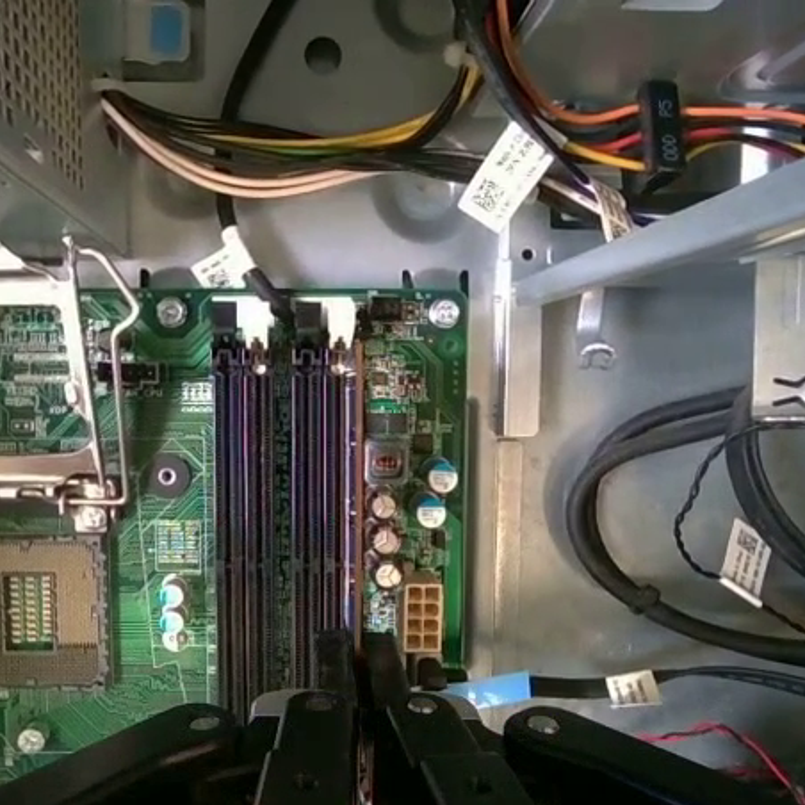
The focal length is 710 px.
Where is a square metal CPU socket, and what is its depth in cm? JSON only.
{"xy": [27, 592], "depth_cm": 19.0}
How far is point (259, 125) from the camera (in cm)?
18.2
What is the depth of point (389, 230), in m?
0.20
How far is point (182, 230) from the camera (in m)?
0.19
